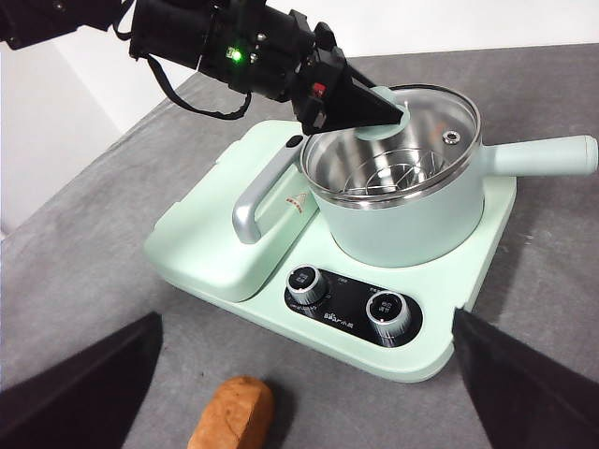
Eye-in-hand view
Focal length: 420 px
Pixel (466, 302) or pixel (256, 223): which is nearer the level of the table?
Pixel (466, 302)
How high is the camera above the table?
37 centimetres
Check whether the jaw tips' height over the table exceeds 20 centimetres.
Yep
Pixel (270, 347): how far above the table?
0 centimetres
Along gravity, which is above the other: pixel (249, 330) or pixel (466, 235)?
Pixel (466, 235)
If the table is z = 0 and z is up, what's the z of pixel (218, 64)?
26 centimetres
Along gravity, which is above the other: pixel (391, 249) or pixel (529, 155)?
Pixel (529, 155)
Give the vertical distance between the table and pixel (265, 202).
10 centimetres
